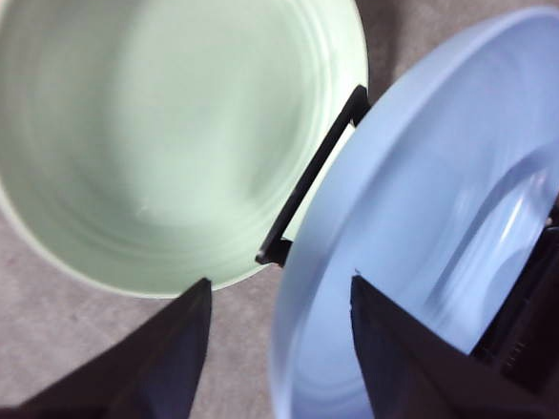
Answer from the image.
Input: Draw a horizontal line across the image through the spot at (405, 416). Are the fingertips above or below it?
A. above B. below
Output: A
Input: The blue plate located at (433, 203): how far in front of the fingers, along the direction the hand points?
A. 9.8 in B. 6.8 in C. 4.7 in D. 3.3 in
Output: D
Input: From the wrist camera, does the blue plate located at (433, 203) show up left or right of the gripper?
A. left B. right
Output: B
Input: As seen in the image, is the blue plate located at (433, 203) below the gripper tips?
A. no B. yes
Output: A
